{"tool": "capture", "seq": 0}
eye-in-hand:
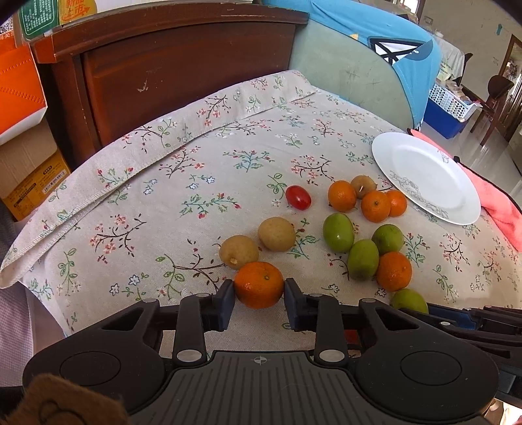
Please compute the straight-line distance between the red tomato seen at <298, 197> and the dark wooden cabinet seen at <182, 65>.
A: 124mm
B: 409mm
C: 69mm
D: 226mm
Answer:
D
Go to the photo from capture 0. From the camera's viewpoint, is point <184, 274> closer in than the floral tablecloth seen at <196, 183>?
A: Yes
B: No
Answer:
A
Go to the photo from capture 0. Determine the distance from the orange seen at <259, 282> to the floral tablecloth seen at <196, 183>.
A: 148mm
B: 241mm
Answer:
A
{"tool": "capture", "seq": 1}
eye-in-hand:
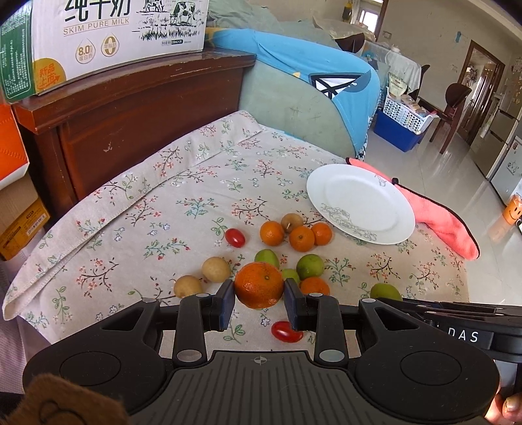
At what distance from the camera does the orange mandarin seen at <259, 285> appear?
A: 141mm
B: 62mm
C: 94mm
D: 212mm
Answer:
A
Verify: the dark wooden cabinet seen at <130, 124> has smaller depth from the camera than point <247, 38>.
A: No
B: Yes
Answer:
B
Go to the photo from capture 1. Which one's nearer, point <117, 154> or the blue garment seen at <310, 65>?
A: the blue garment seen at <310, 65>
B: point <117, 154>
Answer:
B
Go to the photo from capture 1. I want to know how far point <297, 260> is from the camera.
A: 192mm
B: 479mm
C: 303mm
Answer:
C
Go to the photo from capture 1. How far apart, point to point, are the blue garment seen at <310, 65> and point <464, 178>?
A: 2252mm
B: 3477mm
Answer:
A
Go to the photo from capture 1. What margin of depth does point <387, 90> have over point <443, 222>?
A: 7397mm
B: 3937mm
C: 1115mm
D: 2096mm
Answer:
C
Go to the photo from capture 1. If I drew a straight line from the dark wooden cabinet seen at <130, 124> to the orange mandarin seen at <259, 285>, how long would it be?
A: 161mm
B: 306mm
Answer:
B
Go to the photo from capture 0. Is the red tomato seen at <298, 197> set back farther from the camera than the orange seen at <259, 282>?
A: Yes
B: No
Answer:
A
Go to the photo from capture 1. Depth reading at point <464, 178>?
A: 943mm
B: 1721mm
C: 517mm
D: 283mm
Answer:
B
